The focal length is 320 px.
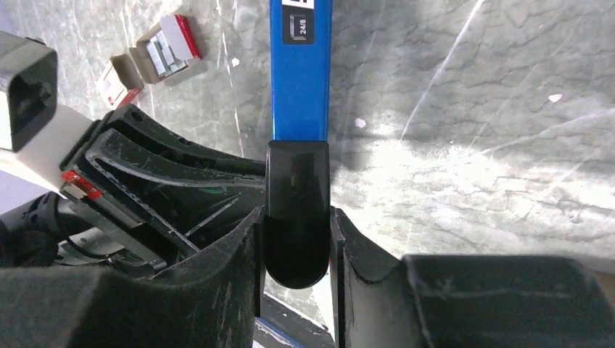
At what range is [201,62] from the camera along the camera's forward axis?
26.5 centimetres

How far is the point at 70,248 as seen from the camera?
19.9 cm

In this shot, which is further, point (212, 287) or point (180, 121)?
point (180, 121)

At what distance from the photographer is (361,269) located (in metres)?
0.07

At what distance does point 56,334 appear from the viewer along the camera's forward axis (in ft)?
0.10

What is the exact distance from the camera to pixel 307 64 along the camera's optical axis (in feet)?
0.40

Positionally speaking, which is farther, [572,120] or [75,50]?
[75,50]

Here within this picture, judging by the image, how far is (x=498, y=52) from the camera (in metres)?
0.14

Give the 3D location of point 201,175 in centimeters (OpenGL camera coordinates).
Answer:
(-6.9, -0.2, -19.3)

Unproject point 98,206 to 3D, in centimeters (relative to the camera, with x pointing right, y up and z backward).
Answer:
(-11.8, -1.9, -17.1)

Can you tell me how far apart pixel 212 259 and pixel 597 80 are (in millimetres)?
158

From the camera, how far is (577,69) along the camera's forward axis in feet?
0.42

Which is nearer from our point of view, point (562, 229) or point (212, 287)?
point (212, 287)

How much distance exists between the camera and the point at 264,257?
0.429ft

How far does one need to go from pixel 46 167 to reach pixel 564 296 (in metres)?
0.20

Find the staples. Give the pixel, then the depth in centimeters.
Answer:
[164, 54], 27.3 centimeters

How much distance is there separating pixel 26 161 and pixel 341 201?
18.3 cm

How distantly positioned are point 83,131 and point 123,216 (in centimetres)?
5.7
